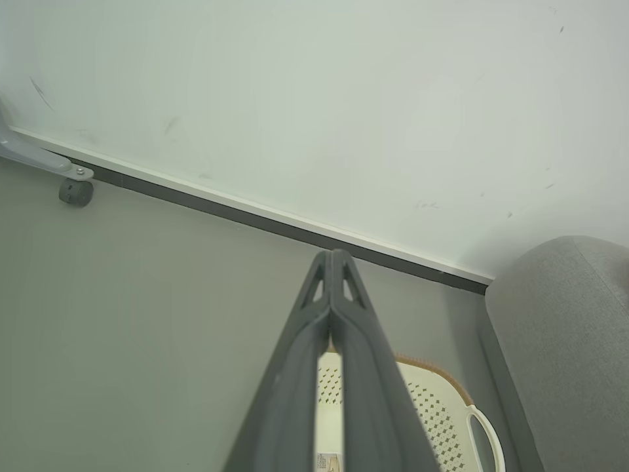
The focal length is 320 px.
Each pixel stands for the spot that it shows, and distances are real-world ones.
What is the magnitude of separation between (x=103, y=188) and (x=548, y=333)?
37.17 inches

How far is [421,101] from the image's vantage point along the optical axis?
58.5cm

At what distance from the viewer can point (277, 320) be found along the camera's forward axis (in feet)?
2.061

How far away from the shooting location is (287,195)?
28.67 inches

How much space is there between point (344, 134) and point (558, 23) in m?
0.394

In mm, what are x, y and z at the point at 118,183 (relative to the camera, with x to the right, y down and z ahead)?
(-444, -119, 738)

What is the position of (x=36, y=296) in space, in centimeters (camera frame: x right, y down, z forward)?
(-45.7, 10.0, 52.0)

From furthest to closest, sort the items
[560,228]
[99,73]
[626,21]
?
[560,228] → [99,73] → [626,21]

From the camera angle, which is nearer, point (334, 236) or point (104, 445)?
point (104, 445)

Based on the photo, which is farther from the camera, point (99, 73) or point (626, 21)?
point (99, 73)

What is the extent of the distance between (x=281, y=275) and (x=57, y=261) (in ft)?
1.371

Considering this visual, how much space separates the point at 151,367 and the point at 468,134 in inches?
27.69

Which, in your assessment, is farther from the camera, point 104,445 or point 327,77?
point 327,77

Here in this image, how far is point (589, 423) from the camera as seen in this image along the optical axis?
1.299 ft

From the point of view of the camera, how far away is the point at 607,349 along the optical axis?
1.369 ft

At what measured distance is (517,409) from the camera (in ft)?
1.724

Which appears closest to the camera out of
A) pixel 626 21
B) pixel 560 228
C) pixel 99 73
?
pixel 626 21

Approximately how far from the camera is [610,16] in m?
0.470

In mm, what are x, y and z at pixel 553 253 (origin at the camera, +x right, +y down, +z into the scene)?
(457, 32, 570)

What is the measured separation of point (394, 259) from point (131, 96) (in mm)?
681

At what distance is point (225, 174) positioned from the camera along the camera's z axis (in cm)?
71.3

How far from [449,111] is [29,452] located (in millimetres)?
825

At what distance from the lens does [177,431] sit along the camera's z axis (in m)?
0.443
